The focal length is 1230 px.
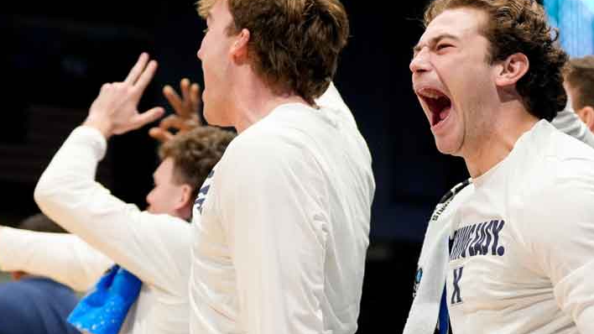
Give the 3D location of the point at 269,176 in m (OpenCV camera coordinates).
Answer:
(-0.05, 0.02, 2.10)

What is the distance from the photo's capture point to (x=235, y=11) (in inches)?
95.3

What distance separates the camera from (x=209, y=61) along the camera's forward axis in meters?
2.43

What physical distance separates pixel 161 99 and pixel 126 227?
5.67 meters

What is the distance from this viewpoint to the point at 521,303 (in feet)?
6.26

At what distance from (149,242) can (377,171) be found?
4.82m

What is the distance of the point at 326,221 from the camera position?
2147 mm

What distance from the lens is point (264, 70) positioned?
240 cm

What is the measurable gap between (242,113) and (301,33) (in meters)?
0.19

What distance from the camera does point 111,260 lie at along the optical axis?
11.0 feet

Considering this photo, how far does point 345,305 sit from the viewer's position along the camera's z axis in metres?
2.25

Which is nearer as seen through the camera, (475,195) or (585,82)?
(475,195)

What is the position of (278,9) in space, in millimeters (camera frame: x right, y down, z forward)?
(-35, -304, 2395)

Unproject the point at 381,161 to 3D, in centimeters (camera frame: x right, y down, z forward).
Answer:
(52, -3, 760)

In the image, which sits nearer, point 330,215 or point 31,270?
point 330,215

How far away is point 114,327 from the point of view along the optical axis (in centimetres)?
295

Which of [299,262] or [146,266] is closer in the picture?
[299,262]

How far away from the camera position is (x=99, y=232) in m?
2.86

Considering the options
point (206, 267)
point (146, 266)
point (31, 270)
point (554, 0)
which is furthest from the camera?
point (554, 0)

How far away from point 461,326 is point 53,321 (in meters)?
1.99

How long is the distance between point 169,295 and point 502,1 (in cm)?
114

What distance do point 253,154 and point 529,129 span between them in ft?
1.55

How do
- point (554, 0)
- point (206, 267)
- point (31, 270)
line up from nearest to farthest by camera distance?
point (206, 267)
point (31, 270)
point (554, 0)
